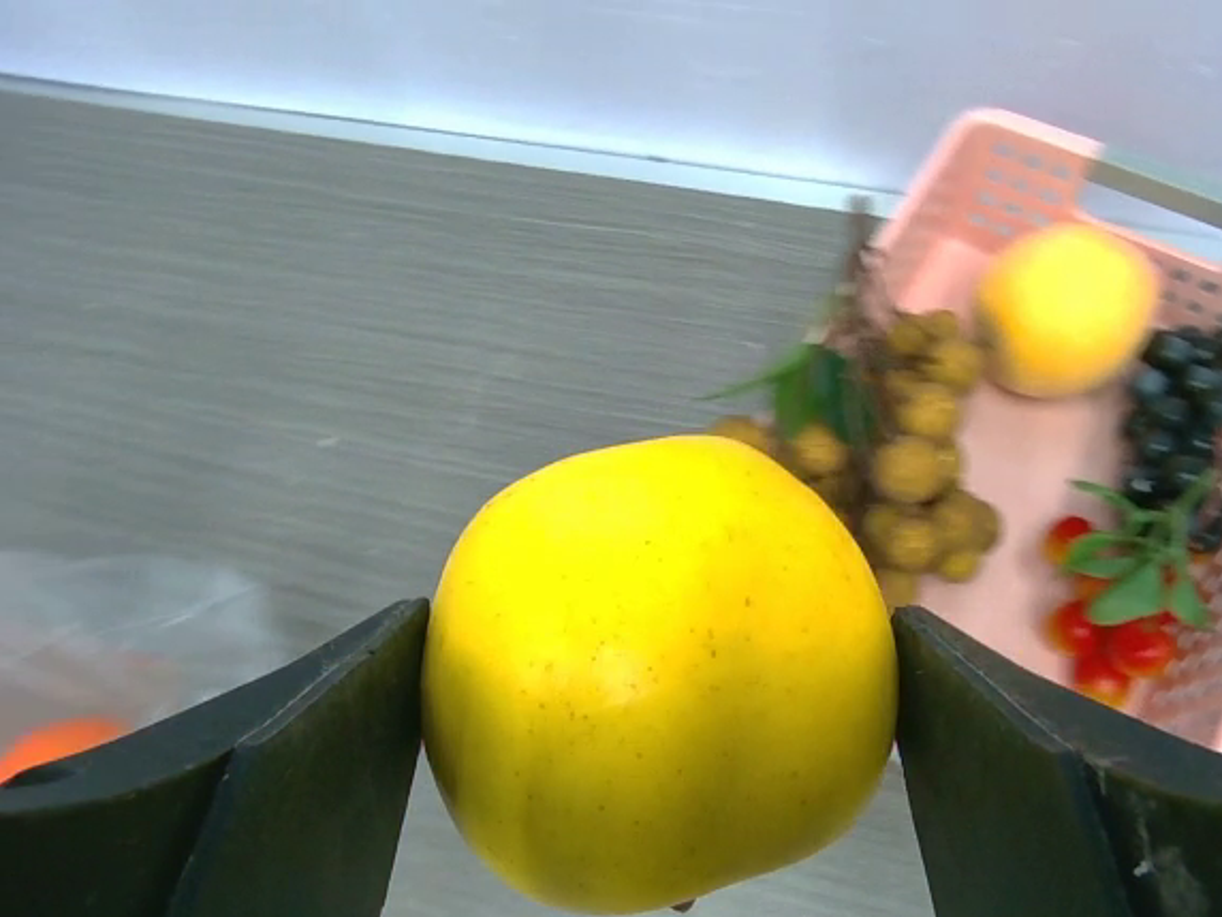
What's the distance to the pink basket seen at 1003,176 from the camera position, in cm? 41.2
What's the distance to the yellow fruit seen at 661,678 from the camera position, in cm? 10.9
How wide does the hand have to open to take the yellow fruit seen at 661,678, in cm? 7.3
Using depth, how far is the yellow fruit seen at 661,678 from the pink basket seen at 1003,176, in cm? 39.5
